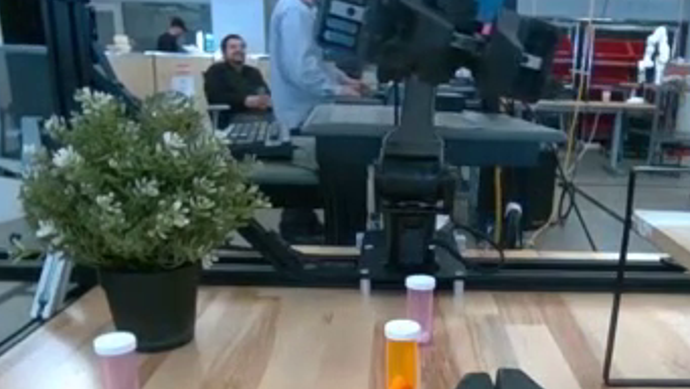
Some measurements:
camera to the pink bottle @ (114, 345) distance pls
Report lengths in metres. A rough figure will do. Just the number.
0.46
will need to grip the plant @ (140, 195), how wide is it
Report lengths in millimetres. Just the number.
159
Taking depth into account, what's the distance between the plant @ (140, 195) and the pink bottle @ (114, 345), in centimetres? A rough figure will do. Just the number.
13
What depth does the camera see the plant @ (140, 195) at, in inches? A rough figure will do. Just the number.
20
